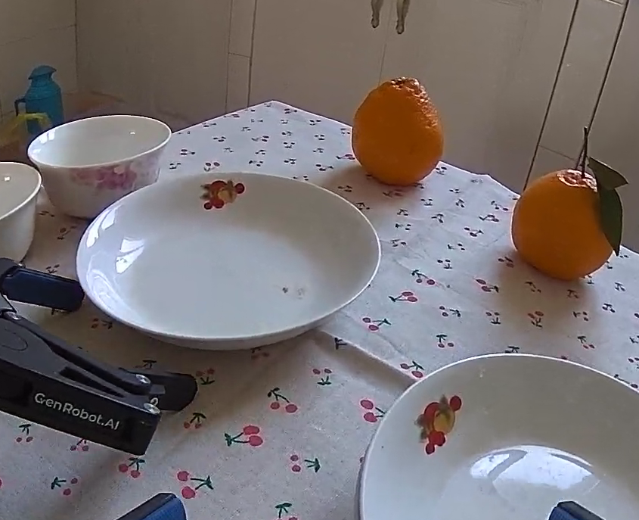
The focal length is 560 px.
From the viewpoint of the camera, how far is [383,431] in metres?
0.22

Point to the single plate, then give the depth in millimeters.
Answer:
[230, 255], 381 millimeters

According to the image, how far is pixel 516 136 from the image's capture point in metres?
1.06

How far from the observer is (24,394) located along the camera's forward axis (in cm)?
17.9

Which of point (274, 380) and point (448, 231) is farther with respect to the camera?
point (448, 231)

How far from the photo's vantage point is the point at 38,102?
62.02 inches

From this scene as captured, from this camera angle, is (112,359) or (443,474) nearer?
(443,474)

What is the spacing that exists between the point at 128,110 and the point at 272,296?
5.418ft

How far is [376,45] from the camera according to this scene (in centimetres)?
117.1

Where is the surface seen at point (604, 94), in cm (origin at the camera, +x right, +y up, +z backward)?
(50.9, 32.9, -91.9)

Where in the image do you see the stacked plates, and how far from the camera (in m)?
[502,444], 0.254 m

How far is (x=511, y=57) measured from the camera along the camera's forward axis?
1.00 m

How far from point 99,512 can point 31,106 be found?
170.2cm

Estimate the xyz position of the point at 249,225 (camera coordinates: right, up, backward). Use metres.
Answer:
(-0.050, 0.026, -0.404)

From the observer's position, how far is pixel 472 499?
230 mm

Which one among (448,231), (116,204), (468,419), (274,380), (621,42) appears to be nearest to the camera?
(468,419)

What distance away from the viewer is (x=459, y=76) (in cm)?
108.7

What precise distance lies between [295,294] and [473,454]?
0.15 m

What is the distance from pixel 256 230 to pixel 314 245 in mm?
48
